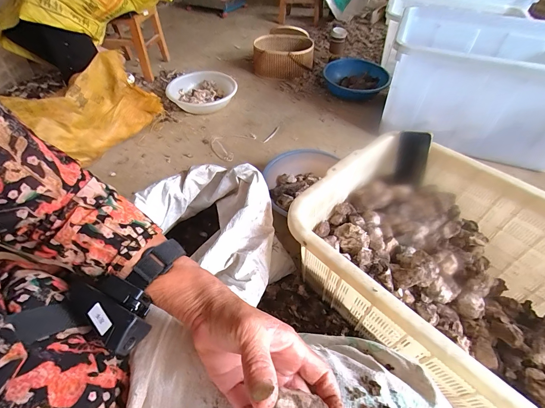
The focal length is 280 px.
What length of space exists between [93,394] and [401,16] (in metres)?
1.564

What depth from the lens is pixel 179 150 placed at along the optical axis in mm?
1117

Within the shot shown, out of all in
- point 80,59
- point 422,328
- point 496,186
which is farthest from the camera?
point 80,59

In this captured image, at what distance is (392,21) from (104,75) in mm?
1232

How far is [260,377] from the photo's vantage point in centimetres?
19.1

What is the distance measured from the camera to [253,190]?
0.585m

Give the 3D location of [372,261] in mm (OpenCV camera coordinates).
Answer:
(216, 125, 612)

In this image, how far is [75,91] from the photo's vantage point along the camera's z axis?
915mm

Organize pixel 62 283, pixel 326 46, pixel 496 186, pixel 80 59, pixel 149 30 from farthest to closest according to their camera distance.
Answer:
pixel 326 46 > pixel 149 30 > pixel 80 59 > pixel 496 186 > pixel 62 283

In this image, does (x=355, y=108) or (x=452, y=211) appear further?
(x=355, y=108)

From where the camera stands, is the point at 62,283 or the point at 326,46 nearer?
the point at 62,283

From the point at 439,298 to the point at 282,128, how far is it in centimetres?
88.1

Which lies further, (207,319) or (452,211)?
(452,211)

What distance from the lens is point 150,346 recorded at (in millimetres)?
267

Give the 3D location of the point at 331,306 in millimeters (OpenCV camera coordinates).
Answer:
(137, 238, 659)

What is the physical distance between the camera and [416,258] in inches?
24.00

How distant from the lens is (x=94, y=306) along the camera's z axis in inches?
9.28

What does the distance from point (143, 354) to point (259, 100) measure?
1283mm

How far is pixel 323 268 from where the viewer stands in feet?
1.902

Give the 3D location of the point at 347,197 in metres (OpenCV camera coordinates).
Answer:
(0.186, -0.015, 0.702)

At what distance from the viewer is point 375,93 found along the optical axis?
1.245 metres

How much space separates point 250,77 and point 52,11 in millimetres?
851

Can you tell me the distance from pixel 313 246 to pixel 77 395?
36.7 cm
